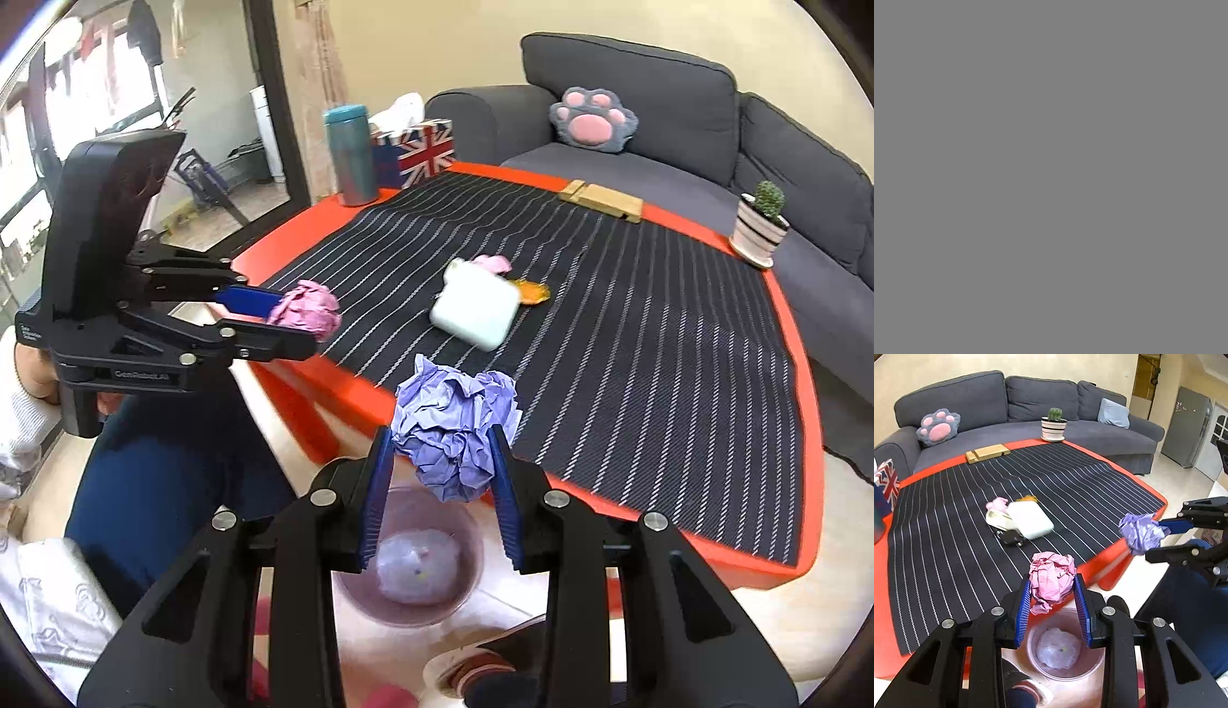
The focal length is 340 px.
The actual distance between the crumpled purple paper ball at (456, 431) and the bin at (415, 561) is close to 21 inches.
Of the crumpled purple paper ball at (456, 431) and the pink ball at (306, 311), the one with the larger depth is the pink ball.
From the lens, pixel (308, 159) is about 52 inches away.
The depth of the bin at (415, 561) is 20 inches.
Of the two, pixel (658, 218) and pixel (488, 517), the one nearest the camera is pixel (658, 218).
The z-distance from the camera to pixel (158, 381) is 4 inches.
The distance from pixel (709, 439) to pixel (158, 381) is 13 inches.
